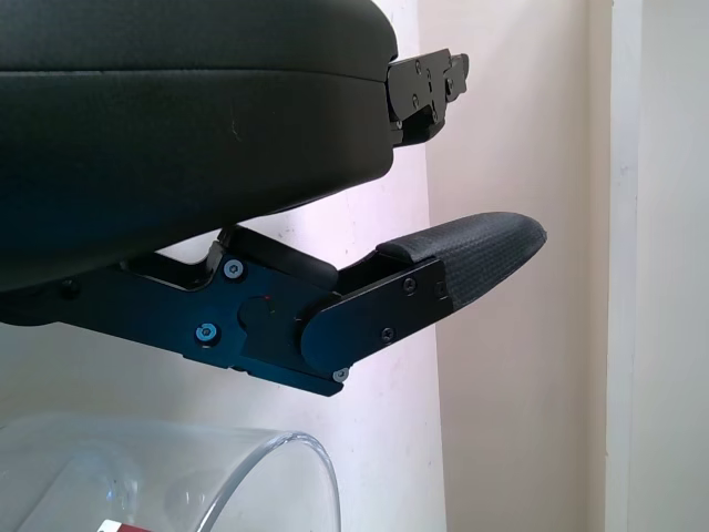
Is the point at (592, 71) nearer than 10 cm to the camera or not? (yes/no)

no

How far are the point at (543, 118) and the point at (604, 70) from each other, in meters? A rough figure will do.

~0.05 m

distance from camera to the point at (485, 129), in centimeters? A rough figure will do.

It's 30 cm away.

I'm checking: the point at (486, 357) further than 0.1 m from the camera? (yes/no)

yes

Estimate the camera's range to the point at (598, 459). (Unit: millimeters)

The point at (598, 459) sits about 304 mm away.

